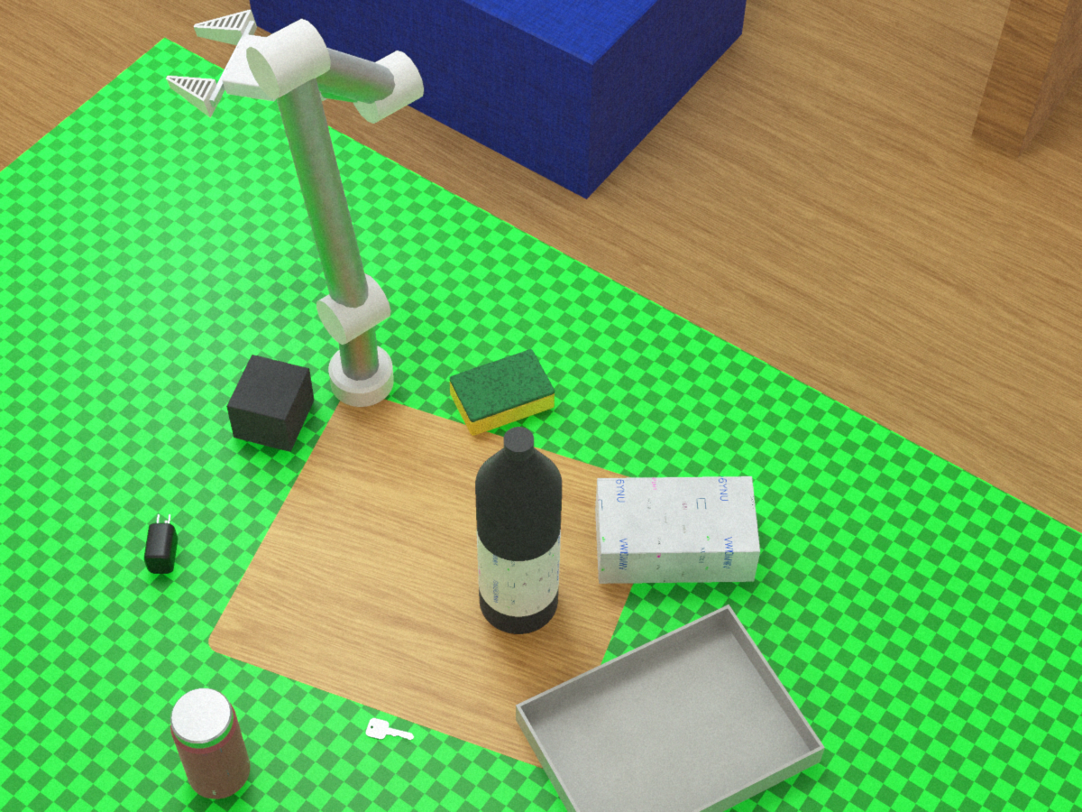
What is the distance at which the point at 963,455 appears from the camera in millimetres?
3184

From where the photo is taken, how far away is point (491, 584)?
6.141 ft

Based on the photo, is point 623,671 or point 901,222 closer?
point 623,671

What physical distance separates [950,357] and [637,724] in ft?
5.395

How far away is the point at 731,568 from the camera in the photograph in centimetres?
195.7

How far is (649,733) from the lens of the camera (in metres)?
1.868

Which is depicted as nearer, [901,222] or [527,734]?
[527,734]

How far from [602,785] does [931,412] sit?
1.596 meters

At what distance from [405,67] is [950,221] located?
1.841 meters

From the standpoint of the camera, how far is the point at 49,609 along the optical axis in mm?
1952

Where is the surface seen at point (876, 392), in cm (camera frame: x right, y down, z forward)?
(62.1, -2.4, 326.4)

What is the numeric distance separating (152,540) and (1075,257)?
7.066 feet

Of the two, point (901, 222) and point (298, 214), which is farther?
point (901, 222)

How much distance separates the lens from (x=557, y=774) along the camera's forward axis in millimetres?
1806

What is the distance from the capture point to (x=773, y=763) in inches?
72.82

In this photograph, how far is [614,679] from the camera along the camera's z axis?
190.5 centimetres

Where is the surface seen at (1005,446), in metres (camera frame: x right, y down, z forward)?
(0.841, 0.073, 3.197)
